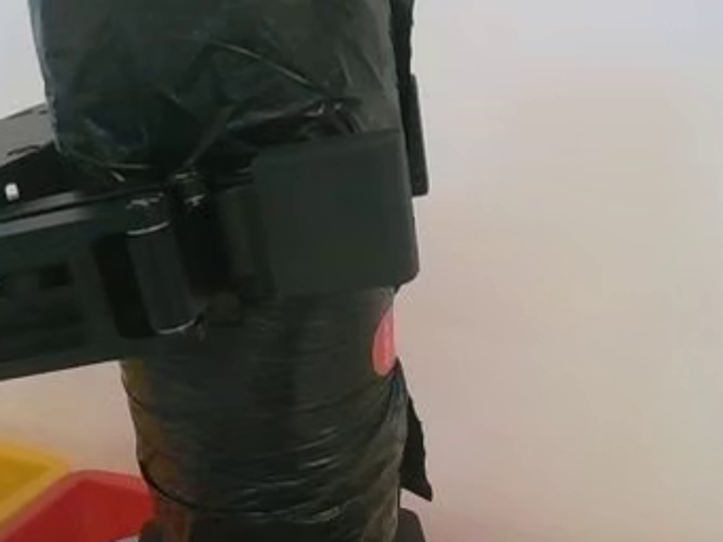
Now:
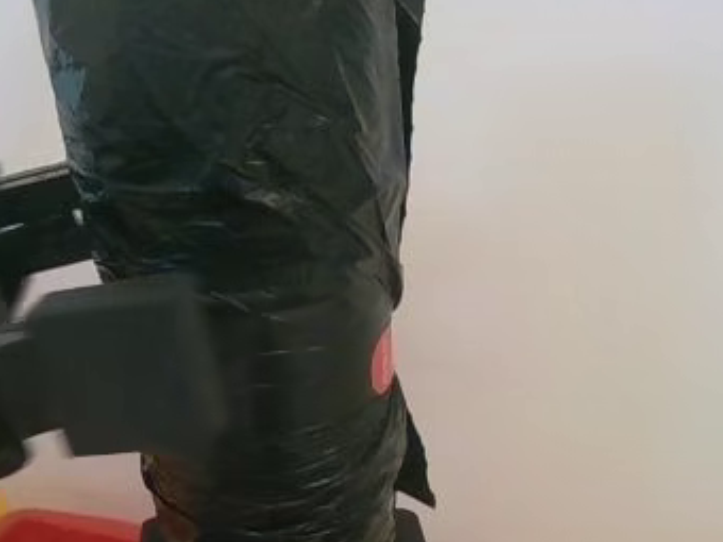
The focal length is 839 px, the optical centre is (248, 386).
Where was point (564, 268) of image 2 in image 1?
[654, 236]
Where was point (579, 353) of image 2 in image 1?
[665, 325]
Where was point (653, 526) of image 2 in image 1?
out of view
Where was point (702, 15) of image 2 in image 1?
out of view
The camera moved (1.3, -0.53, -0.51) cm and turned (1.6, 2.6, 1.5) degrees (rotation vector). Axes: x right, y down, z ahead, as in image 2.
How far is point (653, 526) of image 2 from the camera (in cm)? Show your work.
Same point in image 1: out of view, so can't triangulate
Depth by eye ≈ 33.0 cm
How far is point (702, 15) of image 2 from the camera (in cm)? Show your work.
Same point in image 1: out of view, so can't triangulate
Depth by eye ≈ 27.0 cm
